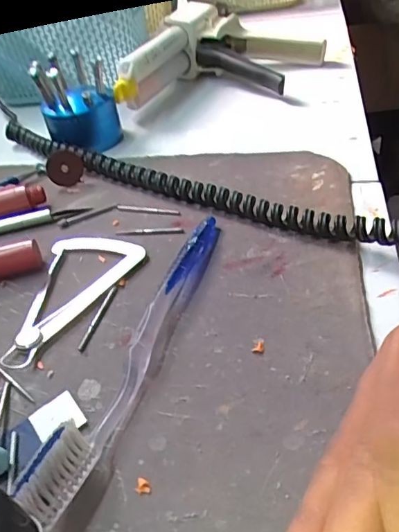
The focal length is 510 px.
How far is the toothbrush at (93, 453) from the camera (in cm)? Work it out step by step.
Opposite edges: (219, 229), (30, 514)
Actual span across the line of sight ≈ 15.8 cm
Span in pixels = √((219 − 30)² + (514 − 229)²) = 342 px
Depth = focal length × actual span ÷ span in pixels = 510 × 15.8 ÷ 342 = 23.6 cm
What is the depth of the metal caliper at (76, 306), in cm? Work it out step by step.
Opposite edges: (0, 362), (131, 242)
Actual span across the line of sight ≈ 9.8 cm
Span in pixels = √((131 − 0)² + (362 − 242)²) = 178 px
Depth = focal length × actual span ÷ span in pixels = 510 × 9.8 ÷ 178 = 28.1 cm
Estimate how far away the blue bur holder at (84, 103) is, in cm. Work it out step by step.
Opposite edges: (70, 49), (103, 151)
Actual span across the line of sight ≈ 8.7 cm
Span in pixels = √((103 − 70)² + (151 − 49)²) = 107 px
Depth = focal length × actual span ÷ span in pixels = 510 × 8.7 ÷ 107 = 41.5 cm
